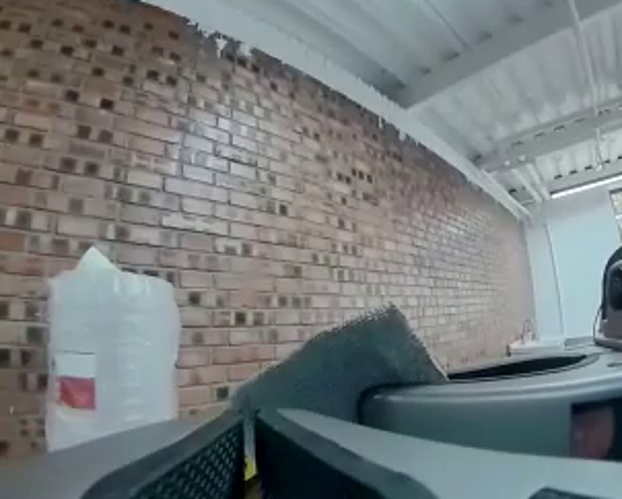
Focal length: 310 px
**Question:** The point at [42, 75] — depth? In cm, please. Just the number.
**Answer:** 61.7

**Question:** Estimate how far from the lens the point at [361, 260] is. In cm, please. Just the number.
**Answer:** 144.3

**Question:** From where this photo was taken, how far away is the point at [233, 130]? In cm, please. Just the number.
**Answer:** 107.2

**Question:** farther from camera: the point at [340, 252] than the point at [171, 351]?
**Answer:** Yep

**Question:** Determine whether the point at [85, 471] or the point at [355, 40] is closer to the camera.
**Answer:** point at [85, 471]

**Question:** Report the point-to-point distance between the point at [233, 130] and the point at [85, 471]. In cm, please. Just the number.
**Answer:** 115.6

